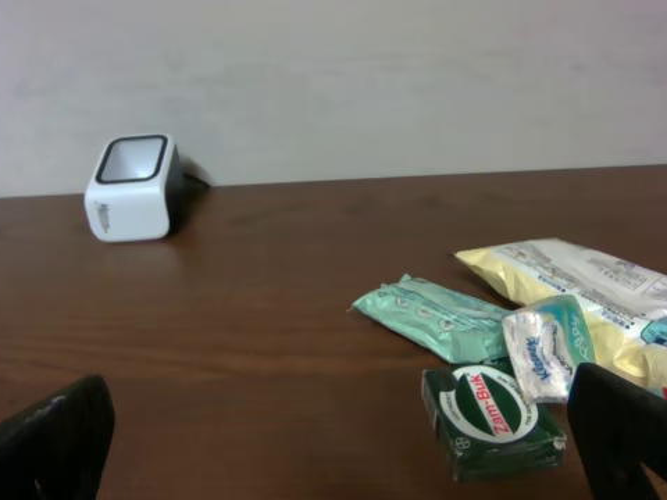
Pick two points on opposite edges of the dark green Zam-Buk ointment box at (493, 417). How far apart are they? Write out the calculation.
Real size ~ 6.3 cm
Edges: (435, 428), (544, 408)
Size in pixels = sqrt((544 - 435)**2 + (428 - 408)**2) = 111 px
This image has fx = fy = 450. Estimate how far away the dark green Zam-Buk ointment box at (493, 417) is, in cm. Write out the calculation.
Depth = focal length * real size / size in pixels = 450 * 6.3 / 111 = 25.5 cm
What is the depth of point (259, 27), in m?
0.522
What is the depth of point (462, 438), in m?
0.246
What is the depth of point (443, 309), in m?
0.329
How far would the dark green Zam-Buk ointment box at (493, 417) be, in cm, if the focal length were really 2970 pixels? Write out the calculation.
Depth = focal length * real size / size in pixels = 2970 * 6.3 / 111 = 168.6 cm
